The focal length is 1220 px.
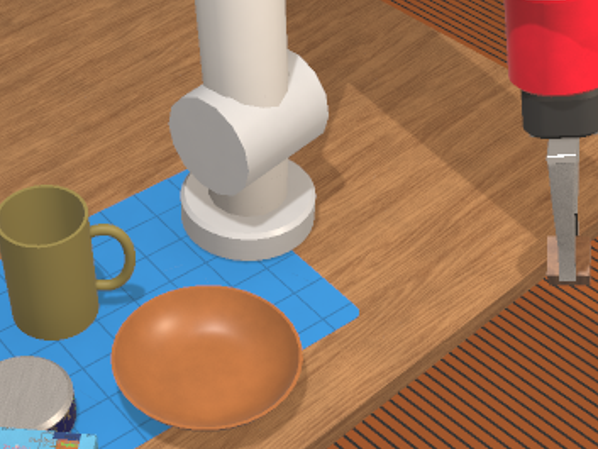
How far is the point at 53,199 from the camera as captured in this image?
1046mm

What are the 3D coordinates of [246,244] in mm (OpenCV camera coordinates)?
(-48, 19, 1122)

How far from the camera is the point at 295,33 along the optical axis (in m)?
1.42

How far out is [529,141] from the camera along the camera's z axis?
1.29 meters

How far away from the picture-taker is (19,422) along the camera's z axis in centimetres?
94.8

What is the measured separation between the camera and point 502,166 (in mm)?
1256

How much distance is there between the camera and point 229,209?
113.3 centimetres

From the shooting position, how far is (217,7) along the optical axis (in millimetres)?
997

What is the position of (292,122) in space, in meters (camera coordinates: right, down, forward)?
(-0.006, -0.088, 1.077)

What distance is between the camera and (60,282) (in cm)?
101.4

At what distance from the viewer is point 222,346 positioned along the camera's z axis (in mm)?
1057

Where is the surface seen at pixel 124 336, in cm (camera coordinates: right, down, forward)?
(-14.8, 9.5, 102.8)
